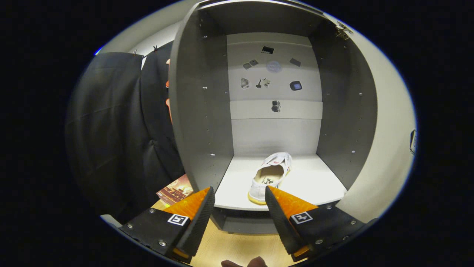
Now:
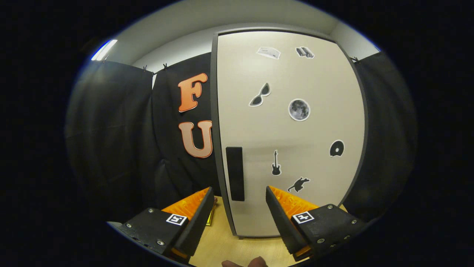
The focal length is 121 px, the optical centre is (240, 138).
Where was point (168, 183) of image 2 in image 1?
[158, 166]
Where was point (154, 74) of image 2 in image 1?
[144, 57]
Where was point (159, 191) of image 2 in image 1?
[149, 176]
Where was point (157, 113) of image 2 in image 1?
[145, 91]
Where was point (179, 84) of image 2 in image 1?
[167, 61]
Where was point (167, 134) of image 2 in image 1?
[155, 113]
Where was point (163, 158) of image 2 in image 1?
[151, 139]
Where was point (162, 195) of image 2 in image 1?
[151, 180]
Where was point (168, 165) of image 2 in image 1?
[157, 147]
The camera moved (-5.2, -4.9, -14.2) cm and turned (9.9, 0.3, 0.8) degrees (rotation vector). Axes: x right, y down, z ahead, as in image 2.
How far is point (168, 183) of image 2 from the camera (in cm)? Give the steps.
Match in image 1: (158, 166)
Lens distortion: too large to triangulate
Estimated depth ≈ 100.6 cm
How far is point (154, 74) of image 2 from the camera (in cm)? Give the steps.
Match in image 1: (144, 57)
Lens distortion: too large to triangulate
Estimated depth ≈ 97.5 cm
